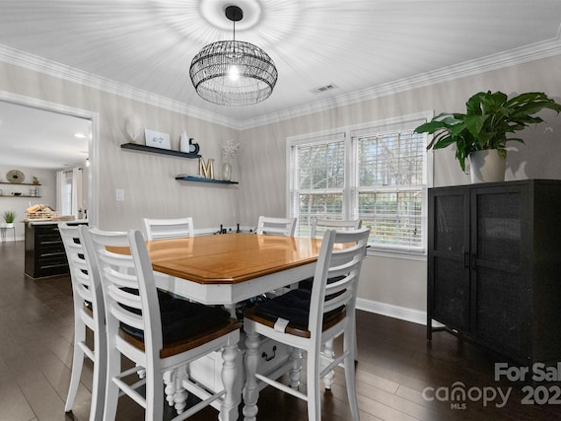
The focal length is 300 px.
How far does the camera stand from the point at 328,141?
3.63 m

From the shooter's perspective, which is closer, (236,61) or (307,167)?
(236,61)

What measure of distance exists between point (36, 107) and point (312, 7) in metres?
2.50

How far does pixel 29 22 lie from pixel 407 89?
3.21 metres

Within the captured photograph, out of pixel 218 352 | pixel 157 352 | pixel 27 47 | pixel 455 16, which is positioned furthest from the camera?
pixel 27 47

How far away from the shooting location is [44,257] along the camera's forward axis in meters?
4.71

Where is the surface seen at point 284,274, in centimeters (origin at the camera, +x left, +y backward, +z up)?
(-2, -138, -30)

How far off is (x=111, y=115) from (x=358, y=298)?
3330mm

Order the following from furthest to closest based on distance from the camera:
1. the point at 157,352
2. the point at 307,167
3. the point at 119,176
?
the point at 307,167 > the point at 119,176 > the point at 157,352

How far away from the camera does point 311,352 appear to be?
4.34 feet

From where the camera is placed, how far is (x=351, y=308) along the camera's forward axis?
5.24ft

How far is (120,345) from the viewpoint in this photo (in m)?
1.34

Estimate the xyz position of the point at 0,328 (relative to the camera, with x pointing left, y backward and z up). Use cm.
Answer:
(255, -271, -108)

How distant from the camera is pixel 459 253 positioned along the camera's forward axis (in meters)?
2.29

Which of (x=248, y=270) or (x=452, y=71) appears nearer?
(x=248, y=270)

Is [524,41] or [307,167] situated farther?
[307,167]

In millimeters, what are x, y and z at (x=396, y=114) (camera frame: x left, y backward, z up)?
(-1215, -3093, 999)

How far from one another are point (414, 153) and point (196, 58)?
7.37ft

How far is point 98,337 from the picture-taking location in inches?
56.6

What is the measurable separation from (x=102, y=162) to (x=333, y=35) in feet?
8.21

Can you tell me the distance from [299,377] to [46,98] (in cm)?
313

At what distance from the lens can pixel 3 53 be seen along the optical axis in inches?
95.0

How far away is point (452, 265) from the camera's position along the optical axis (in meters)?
2.37
